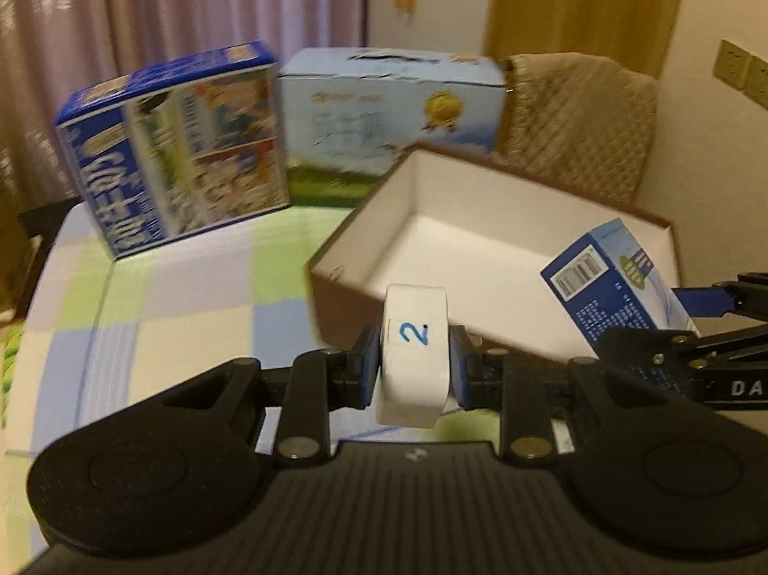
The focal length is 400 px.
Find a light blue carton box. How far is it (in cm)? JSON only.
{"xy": [395, 113], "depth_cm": 46.0}
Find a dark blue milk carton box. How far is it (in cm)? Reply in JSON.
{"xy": [177, 143], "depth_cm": 40.0}
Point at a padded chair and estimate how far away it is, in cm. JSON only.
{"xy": [580, 122], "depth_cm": 69.6}
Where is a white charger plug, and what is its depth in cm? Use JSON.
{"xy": [413, 351], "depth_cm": 13.6}
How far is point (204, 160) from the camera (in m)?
0.435
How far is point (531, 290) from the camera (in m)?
0.471
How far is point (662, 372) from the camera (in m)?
0.132
